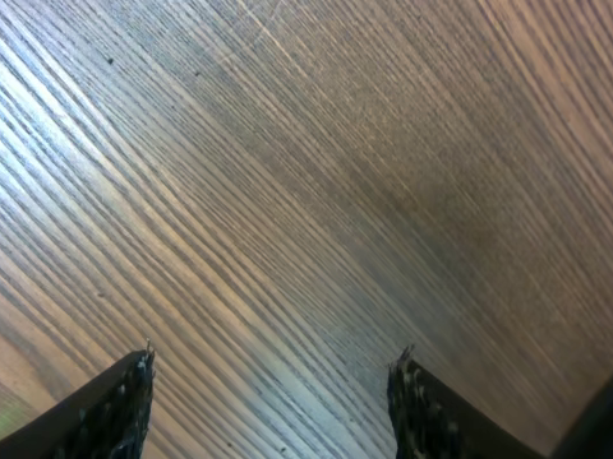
Report the depth value at point x=351, y=370. (in cm)
19.4
how much further back is point x=322, y=292 compared to point x=210, y=33
(in cm)
3.8
Tell me whether point x=18, y=135 is closer to the camera than point x=538, y=441.
yes
Tell me how far into the scene point x=55, y=320 sits, measured from the camera. (in cm)
18.7
what depth is point x=537, y=420 at
(in cm)
20.4
